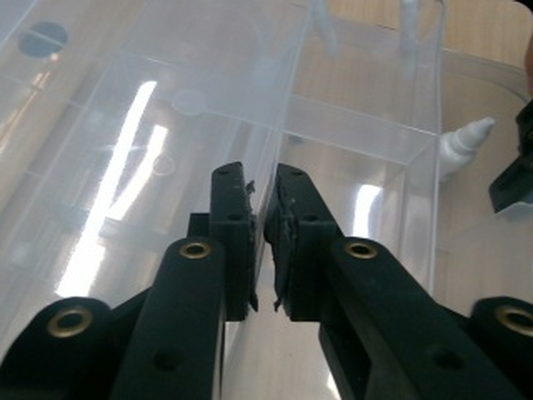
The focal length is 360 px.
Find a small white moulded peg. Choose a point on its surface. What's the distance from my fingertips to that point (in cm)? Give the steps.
Where the fingertips would meet: at (247, 184), depth ~ 10.8 cm
Small white moulded peg: at (465, 132), depth ~ 26.2 cm
Forward = object depth - fingertip depth = 26.2 - 10.8 = 15.4 cm
Right of the fingertips ~ 16.6 cm
Down from the fingertips ~ -4.5 cm
Distance = sqrt(forward**2 + right**2 + down**2) = sqrt(15.4**2 + 16.6**2 + (-4.5)**2) = 23.1 cm
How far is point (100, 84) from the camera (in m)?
0.35
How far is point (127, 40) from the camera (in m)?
0.37
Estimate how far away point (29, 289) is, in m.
0.27
